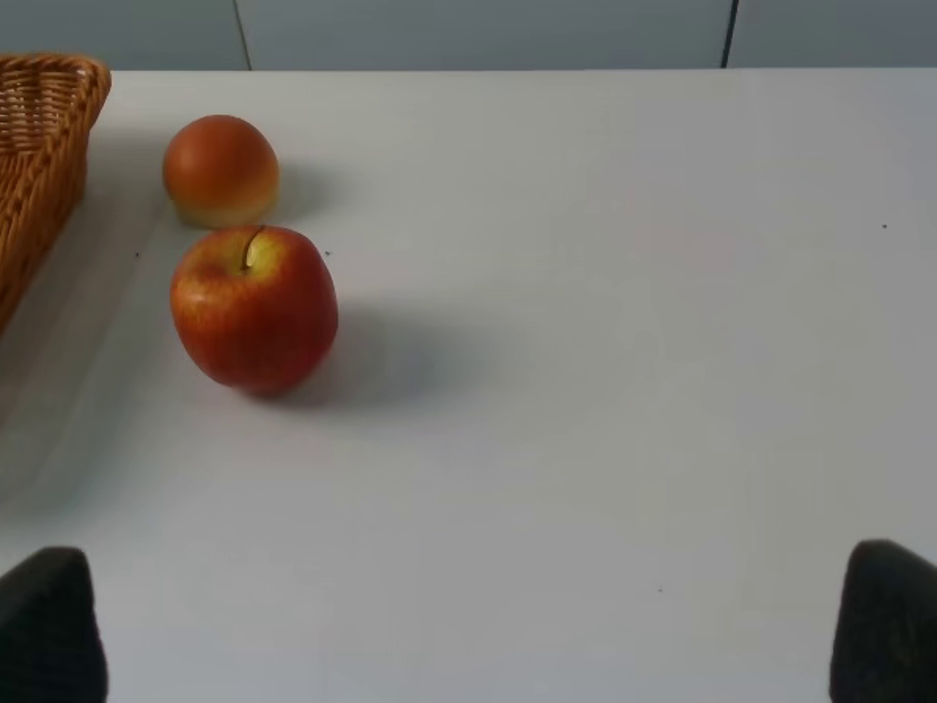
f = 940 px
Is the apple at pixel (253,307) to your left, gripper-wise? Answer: yes
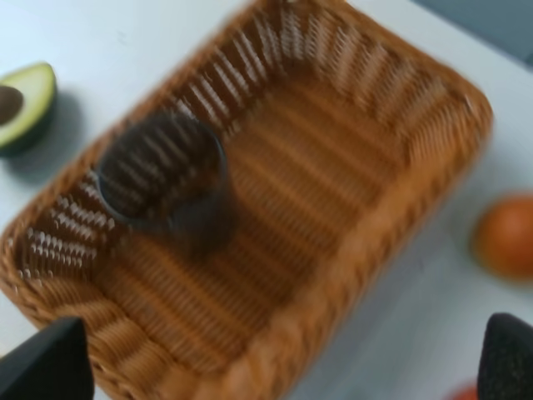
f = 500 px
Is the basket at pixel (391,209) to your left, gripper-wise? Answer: no
